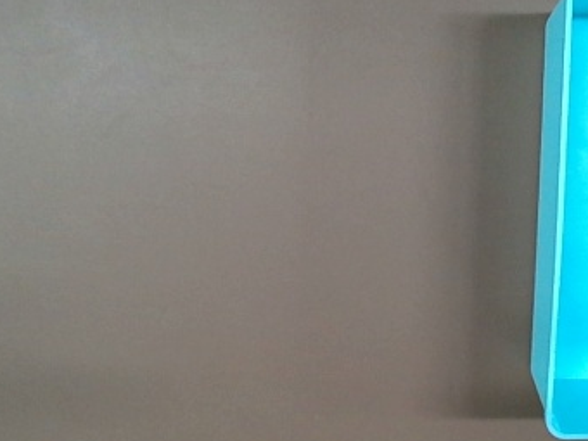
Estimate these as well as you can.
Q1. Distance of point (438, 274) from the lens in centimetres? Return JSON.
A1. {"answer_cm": 54.6}

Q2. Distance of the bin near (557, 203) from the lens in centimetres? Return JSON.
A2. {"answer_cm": 43.9}

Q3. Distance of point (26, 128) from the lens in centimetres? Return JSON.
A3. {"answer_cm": 58.1}

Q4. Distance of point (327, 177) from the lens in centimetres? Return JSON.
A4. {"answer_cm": 55.1}

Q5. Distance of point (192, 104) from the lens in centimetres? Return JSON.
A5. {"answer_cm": 56.0}

